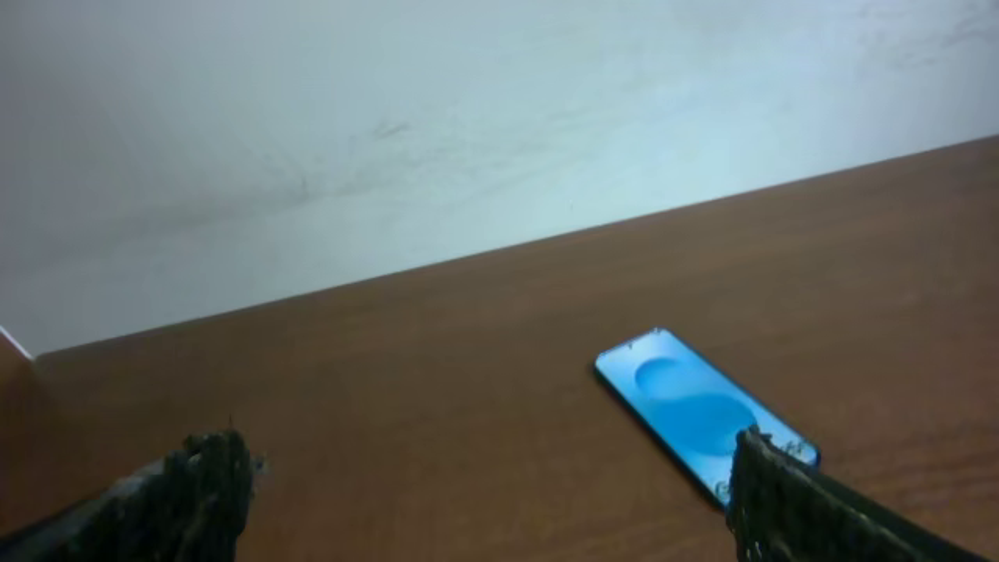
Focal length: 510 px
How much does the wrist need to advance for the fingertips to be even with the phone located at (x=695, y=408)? 21.5 centimetres more.
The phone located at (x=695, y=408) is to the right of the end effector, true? yes
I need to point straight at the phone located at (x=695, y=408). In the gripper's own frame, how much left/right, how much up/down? Go 13.9 centimetres right and 16.8 centimetres down.
